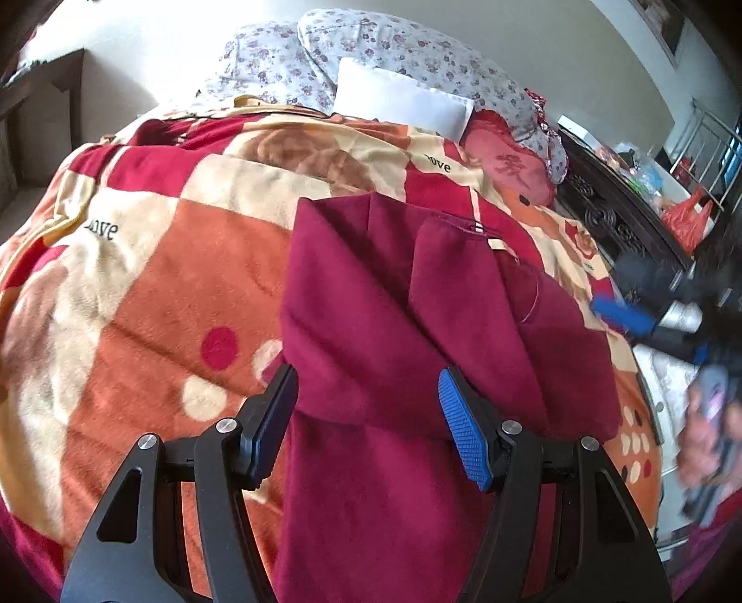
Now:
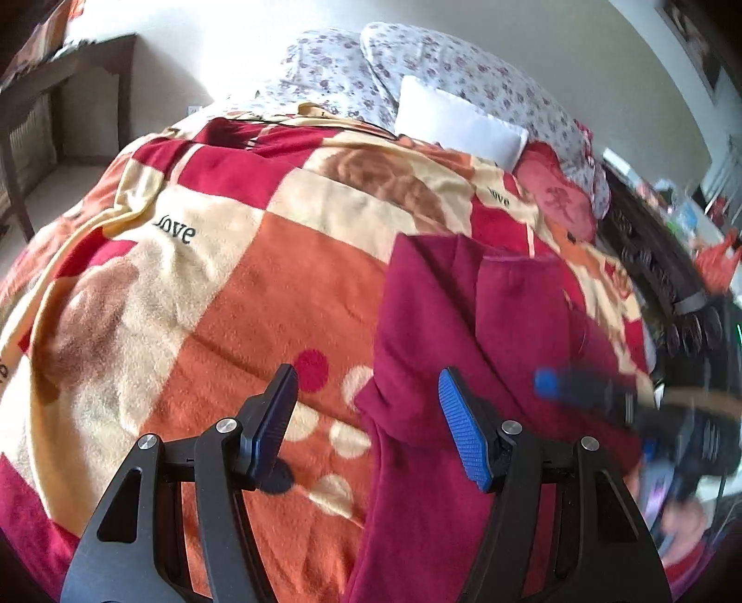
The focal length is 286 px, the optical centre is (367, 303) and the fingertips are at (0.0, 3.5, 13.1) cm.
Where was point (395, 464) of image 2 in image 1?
[308, 442]
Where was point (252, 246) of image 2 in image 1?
[167, 233]
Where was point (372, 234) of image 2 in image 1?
[282, 206]
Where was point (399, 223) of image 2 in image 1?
[313, 192]
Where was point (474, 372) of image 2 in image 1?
[405, 344]
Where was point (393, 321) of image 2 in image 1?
[298, 289]
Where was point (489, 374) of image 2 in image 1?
[425, 346]
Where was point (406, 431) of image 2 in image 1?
[316, 405]
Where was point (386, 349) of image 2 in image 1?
[291, 319]
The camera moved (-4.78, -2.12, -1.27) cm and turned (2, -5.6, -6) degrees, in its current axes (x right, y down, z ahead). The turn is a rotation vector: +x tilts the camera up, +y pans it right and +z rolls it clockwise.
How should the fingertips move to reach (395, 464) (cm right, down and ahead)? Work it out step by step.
Same point in image 1: (308, 442)
Lens distortion: too large to triangulate
Depth ≈ 17.0 cm
Right of the camera ≈ 1.9 cm
Down from the camera ≈ 10.8 cm
Offset = (right, down, depth) - fingertips = (1.9, 10.8, 17.0) - (0.0, 3.5, 13.1) = (1.9, 7.3, 3.9) cm
Between the fingers? no
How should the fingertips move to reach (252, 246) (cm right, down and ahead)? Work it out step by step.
Same point in image 1: (167, 233)
Lens distortion: too large to triangulate
Depth ≈ 23.3 cm
Right of the camera ≈ -10.1 cm
Down from the camera ≈ -5.0 cm
Offset = (right, down, depth) - fingertips = (-10.1, -5.0, 23.3) - (0.0, 3.5, 13.1) = (-10.1, -8.5, 10.2) cm
Between the fingers? no
